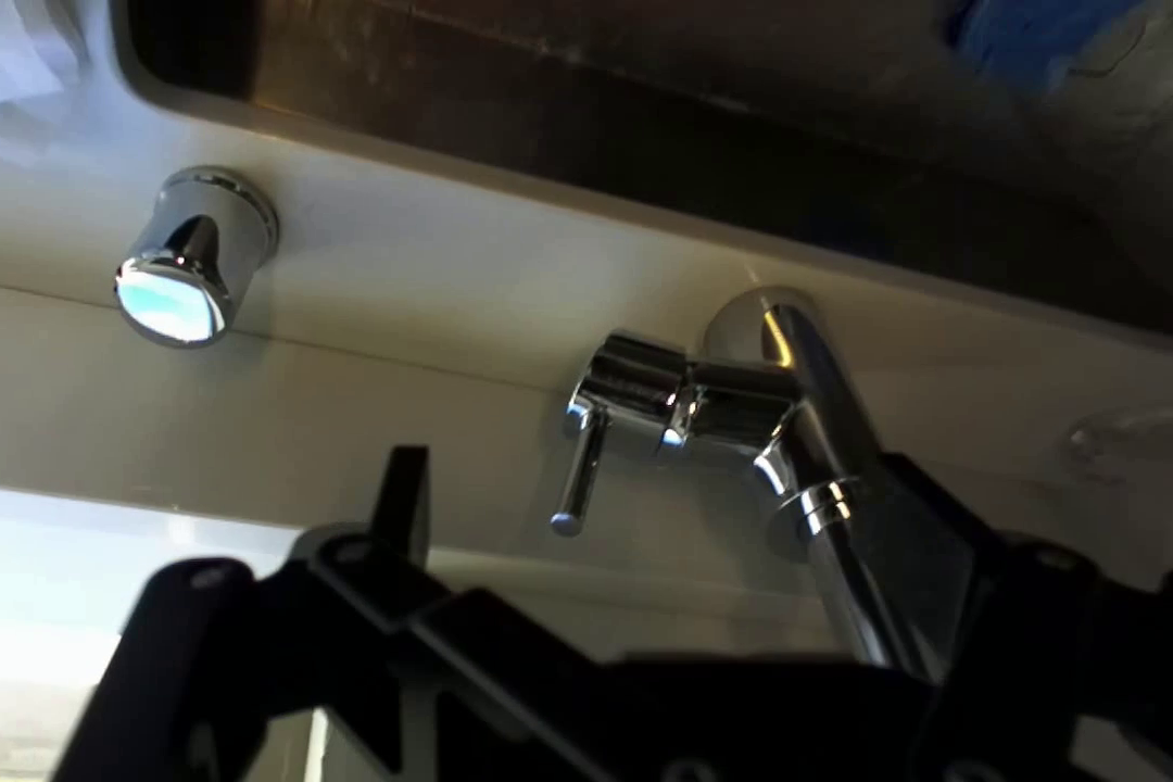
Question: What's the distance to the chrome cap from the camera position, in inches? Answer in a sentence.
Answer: From where the picture was taken, the chrome cap is about 10.9 inches away.

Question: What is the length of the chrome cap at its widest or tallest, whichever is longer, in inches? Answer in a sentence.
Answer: In the real world, the longest dimension of the chrome cap is about 2.8 inches.

